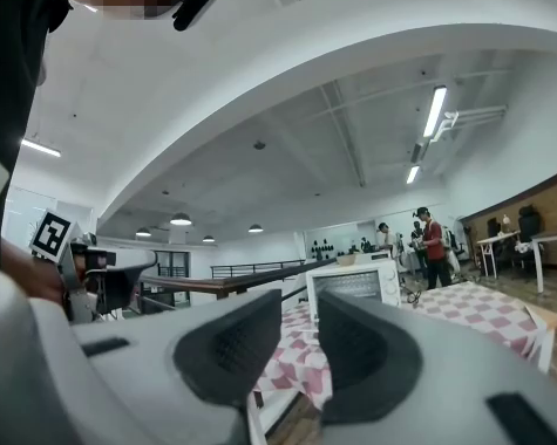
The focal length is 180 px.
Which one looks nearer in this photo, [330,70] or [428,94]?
[330,70]

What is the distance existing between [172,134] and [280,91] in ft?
3.753

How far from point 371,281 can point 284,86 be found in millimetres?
1340

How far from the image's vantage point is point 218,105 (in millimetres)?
1153

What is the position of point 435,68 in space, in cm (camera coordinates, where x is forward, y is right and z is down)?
(144.5, 227.6, -229.9)

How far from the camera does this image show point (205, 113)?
123.4 cm

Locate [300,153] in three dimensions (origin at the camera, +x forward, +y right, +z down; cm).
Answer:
(402.2, 51.0, -164.7)

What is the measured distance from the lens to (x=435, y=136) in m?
2.249

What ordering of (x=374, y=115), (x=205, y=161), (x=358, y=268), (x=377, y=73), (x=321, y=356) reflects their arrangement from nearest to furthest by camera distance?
(x=321, y=356) < (x=358, y=268) < (x=377, y=73) < (x=374, y=115) < (x=205, y=161)

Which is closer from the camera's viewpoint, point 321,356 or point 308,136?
point 321,356

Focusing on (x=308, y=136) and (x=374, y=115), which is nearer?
(x=374, y=115)

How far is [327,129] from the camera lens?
125.19 inches

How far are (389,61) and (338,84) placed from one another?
5.877 ft

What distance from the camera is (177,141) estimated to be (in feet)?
4.700

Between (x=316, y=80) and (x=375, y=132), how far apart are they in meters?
3.131

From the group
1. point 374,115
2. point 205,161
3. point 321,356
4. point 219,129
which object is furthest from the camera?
point 205,161

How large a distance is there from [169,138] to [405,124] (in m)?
4.150

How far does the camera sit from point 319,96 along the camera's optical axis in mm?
2423

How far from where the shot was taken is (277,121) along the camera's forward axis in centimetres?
293.9

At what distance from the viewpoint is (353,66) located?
2.591 feet

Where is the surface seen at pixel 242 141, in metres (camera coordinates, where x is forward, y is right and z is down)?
(3.407, -0.774, -1.650)

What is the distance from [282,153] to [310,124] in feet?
3.590

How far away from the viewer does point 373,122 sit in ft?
9.477
